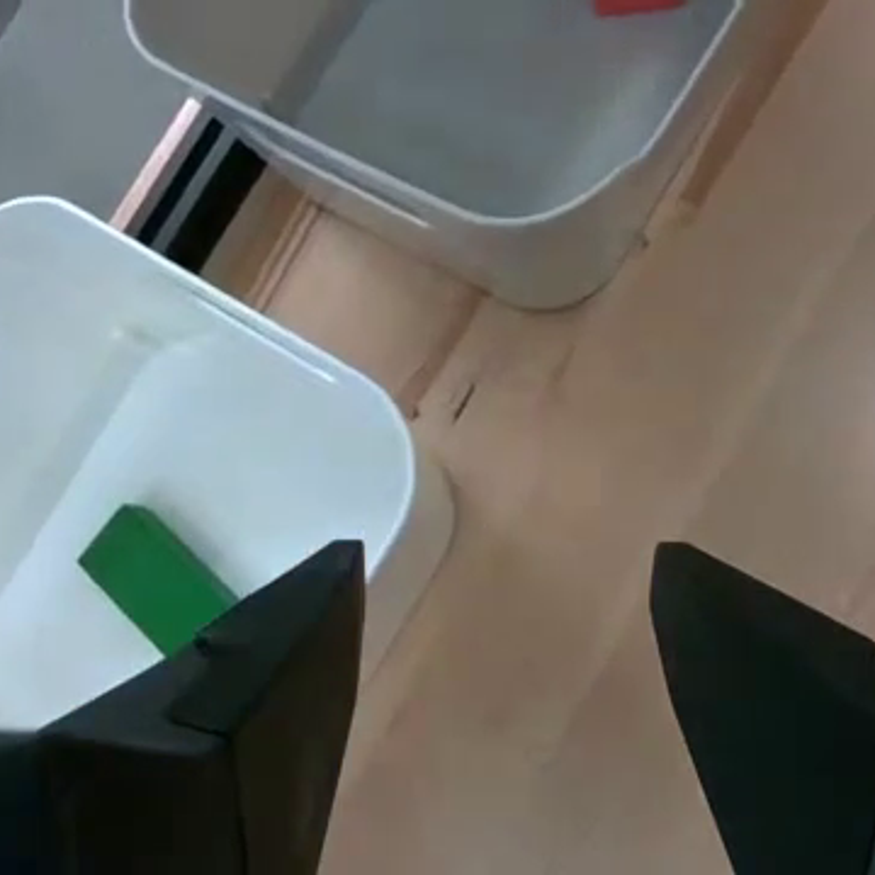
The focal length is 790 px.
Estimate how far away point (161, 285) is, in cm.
21.7
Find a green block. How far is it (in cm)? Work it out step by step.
Location: (161, 584)
Opposite edges: (123, 610), (186, 547)
Span in the image = sqrt((186 - 123)^2 + (610 - 547)^2) = 89 px
Physical span: about 2.7 cm
Depth = focal length * physical span / span in the image = 790 * 2.7 / 89 = 24.0 cm
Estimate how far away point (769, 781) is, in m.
0.078
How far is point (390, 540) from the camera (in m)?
0.158
